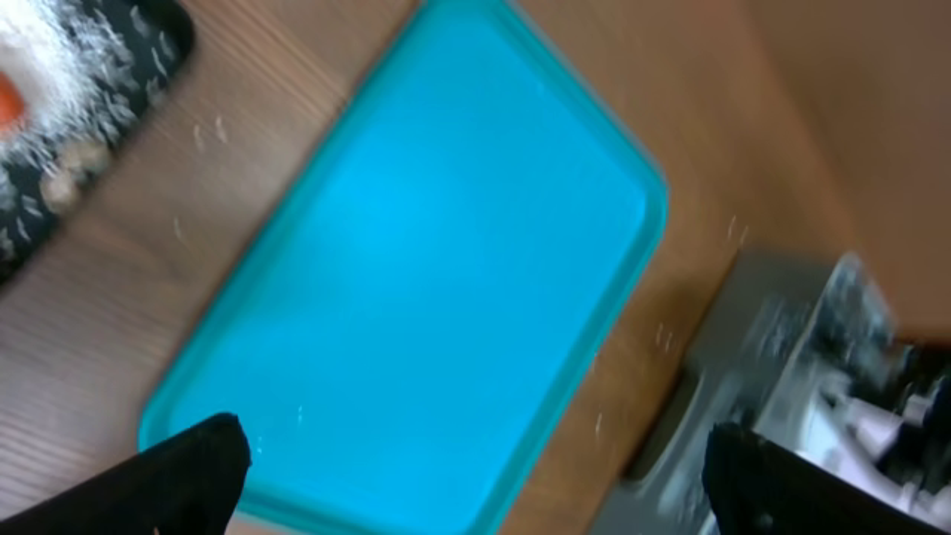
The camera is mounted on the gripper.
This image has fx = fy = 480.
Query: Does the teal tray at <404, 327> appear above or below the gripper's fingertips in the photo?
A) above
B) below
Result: A
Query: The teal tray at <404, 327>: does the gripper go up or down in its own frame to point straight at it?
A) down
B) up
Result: A
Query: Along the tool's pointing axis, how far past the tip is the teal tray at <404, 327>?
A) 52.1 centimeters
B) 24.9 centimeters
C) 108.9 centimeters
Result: B
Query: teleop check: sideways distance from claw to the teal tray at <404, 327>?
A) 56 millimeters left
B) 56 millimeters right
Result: A
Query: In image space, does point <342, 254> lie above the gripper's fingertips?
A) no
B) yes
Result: B
